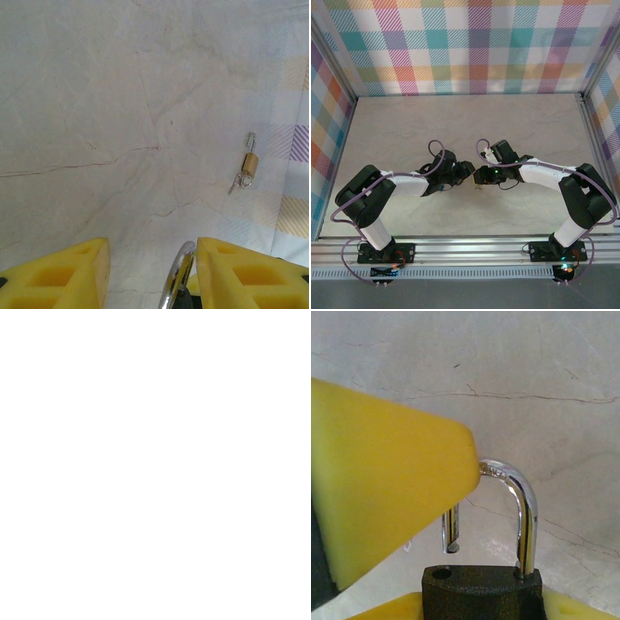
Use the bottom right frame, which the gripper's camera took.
- How distant is the lock at pixel (480, 619) from the gripper fingertips? No need to be exact.
- ~15 millimetres
